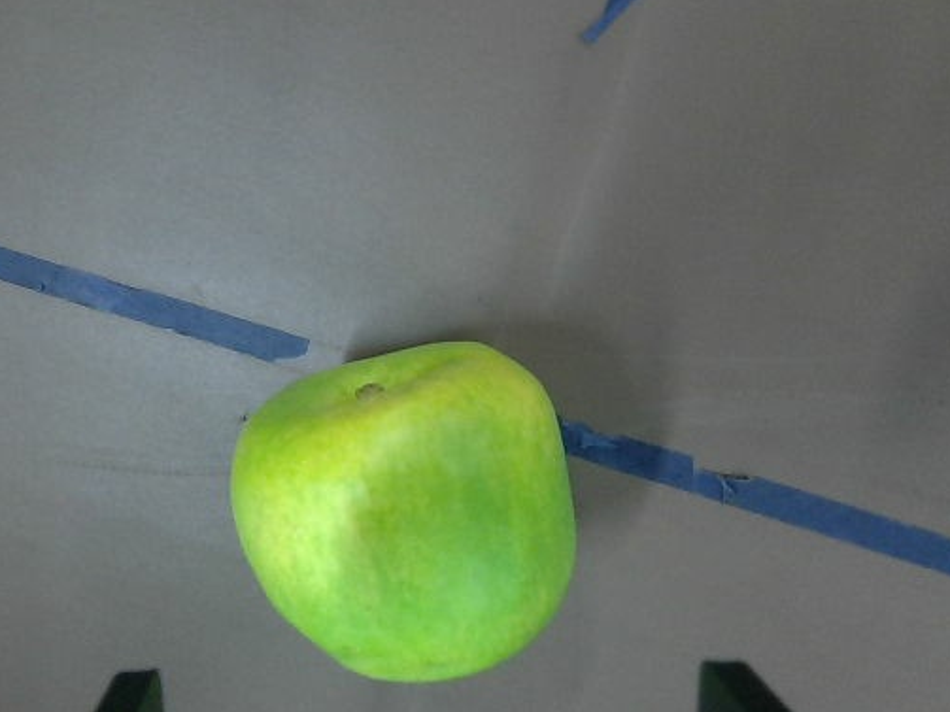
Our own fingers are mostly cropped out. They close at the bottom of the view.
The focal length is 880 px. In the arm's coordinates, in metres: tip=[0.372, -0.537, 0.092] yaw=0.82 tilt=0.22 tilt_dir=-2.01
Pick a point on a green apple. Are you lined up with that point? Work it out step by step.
Green apple: pixel (405, 516)
Where the gripper would land: (442, 621)
Error right in the picture ≈ -0.008 m
Error up in the picture ≈ 0.023 m
Picture right, in the arm's axes = (cos(yaw), sin(yaw)) = (cos(0.82), sin(0.82)) = (0.682, 0.731)
Picture up, in the arm's axes = (-sin(yaw), cos(yaw)) = (-0.731, 0.682)
Move = error right × picture right + error up × picture up = -0.008 × (0.682, 0.731) + 0.023 × (-0.731, 0.682) = (-0.022, 0.010) m
Target = tip + move = (0.372, -0.537) + (-0.022, 0.010) = (0.350, -0.527) m
Distance to move = √((-0.022)² + 0.010²) = 0.024 m
Lined up (within 0.02 m)? 0.024 ≥ 0.02, so no
